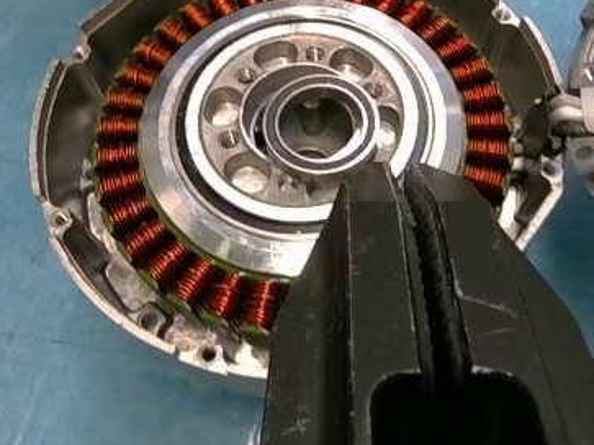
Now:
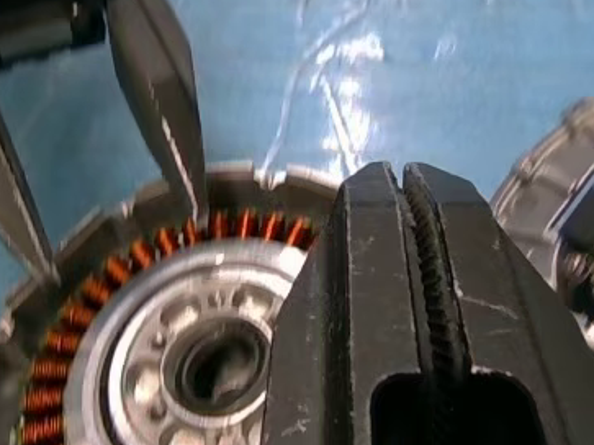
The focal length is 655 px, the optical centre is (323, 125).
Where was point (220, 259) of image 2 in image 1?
[310, 14]
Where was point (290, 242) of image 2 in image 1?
[382, 9]
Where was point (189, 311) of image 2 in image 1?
[275, 67]
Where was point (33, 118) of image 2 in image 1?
out of view
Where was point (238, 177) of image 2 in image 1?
out of view
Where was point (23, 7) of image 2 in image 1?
out of view
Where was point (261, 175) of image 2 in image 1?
out of view
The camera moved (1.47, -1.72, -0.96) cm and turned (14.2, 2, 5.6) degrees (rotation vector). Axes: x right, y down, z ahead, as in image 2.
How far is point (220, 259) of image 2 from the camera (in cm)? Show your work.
Match in image 1: (310, 14)
Lens distortion: small
Corrected for the turn = (310, 14) rotated by (-14.2, -2, -5.6) degrees = (285, 180)
Disparity in y = 180 − 259 = -79 px
Pixels from centre = 180 − 125 = 55 px
Depth = (focal length × move down − pixels from centre × move ahead) / disparity = (655 × (-1.72) − 55 × (-0.96)) / (-79) = (-1126.6 − (-52.8)) / (-79) = -1073.8 / (-79) = 13.6 cm
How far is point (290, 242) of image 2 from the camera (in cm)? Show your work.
Match in image 1: (382, 9)
Lens distortion: small
Corrected for the turn = (382, 9) rotated by (-14.2, -2, -5.6) degrees = (355, 168)
Disparity in y = 168 − 242 = -74 px
Pixels from centre = 168 − 125 = 43 px
Depth = (focal length × move down − pixels from centre × move ahead) / disparity = (655 × (-1.72) − 43 × (-0.96)) / (-74) = (-1126.6 − (-41.28)) / (-74) = -1085.32 / (-74) = 14.7 cm
